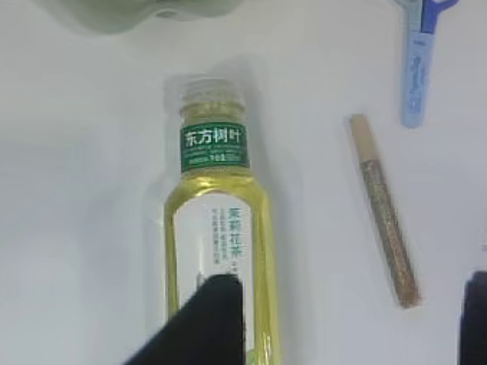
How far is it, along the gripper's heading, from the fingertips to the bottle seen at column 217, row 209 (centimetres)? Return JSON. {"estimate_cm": 25.5}
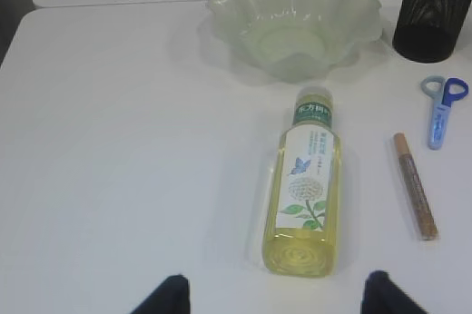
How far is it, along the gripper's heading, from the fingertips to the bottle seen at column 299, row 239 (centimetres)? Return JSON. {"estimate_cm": 20.3}
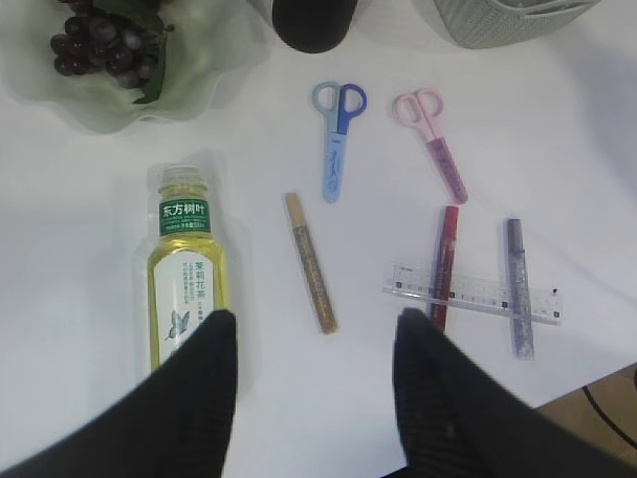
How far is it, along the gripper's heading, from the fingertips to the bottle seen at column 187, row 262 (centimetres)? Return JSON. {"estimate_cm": 25.1}
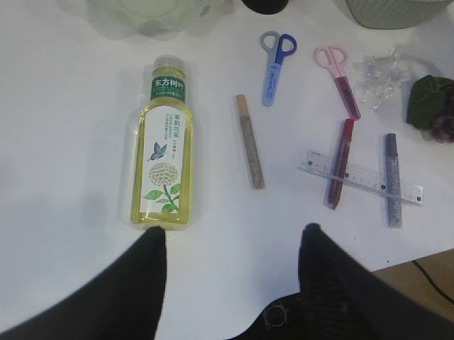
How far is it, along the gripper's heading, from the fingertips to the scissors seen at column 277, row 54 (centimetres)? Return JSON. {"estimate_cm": 41.6}
